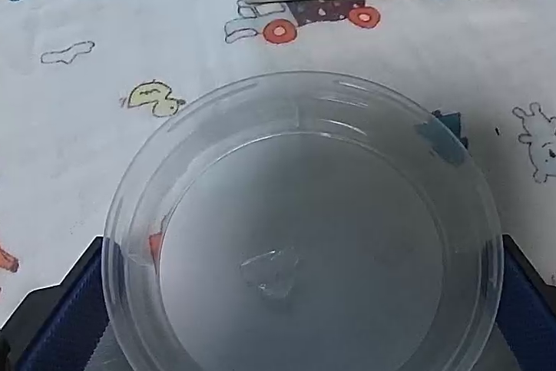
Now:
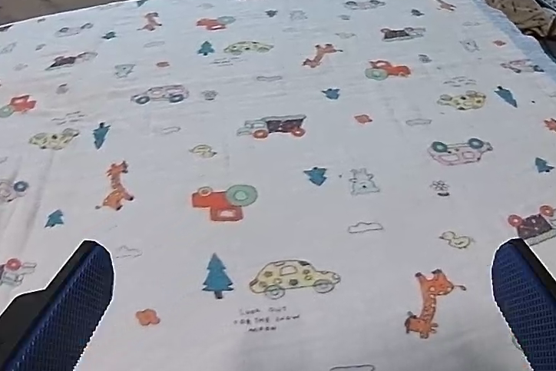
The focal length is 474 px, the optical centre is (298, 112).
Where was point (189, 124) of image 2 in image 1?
[114, 29]
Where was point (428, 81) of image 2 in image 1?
out of view
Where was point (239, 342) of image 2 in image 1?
out of view
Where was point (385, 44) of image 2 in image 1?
out of view
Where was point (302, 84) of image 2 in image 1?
out of view
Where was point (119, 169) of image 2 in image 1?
out of view
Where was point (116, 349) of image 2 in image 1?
out of view
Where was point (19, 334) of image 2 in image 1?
on the gripper
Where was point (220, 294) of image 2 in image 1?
out of view
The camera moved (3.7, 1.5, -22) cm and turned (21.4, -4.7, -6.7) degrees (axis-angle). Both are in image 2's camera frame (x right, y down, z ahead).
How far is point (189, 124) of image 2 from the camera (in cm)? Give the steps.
Same point in image 1: (114, 29)
Lens distortion: too large to triangulate
Estimated depth ≈ 39.0 cm
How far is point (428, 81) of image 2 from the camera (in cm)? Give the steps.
Same point in image 1: out of view, so can't triangulate
Estimated depth ≈ 43.9 cm
